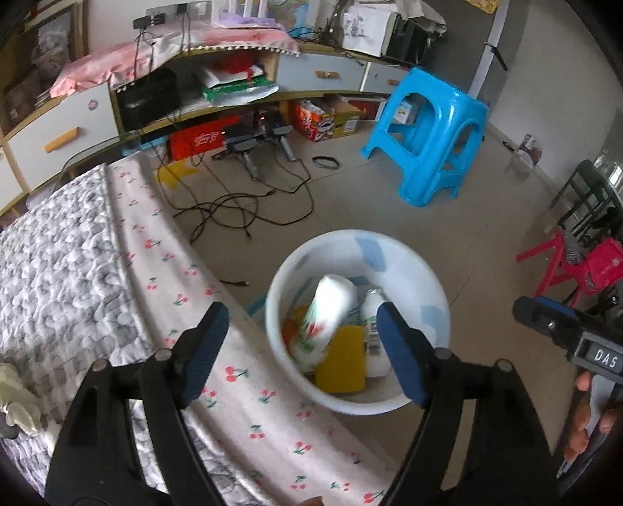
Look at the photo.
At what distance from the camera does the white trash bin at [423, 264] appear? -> 24.2 centimeters
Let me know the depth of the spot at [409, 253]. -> 25.0 centimeters
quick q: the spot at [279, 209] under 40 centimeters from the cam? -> No
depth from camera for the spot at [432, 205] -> 84.7 centimeters
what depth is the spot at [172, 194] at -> 66.4 centimeters
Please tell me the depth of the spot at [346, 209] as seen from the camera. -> 74.1 centimeters
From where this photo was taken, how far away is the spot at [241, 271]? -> 56.0 centimeters
